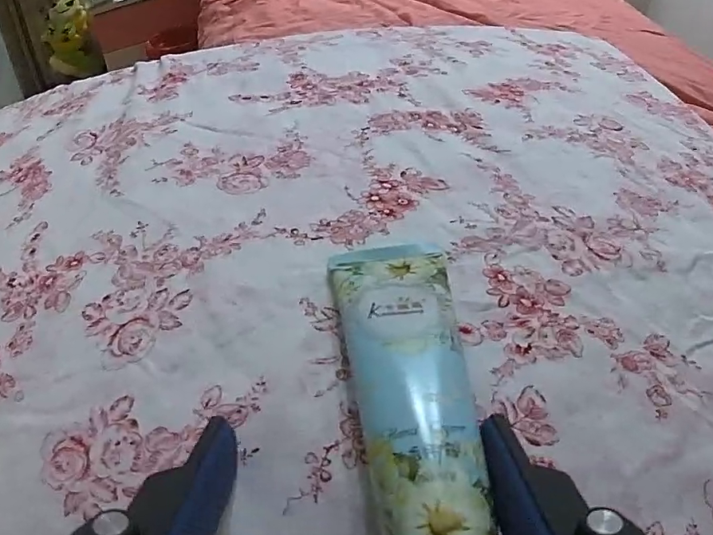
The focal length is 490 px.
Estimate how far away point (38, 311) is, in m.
0.15
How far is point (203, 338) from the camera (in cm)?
14.5
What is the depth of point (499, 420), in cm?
11.1
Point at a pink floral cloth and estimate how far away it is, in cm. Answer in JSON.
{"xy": [13, 321], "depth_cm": 14.8}
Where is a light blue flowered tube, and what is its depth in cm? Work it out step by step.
Pixel: (412, 394)
Endpoints: (362, 427), (474, 405)
Apparent size = √((474 - 362)² + (427 - 405)²) = 114 px
Physical size ≈ 2.7 cm
Distance = focal length · physical size / apparent size = 490 · 2.7 / 114 = 11.6 cm
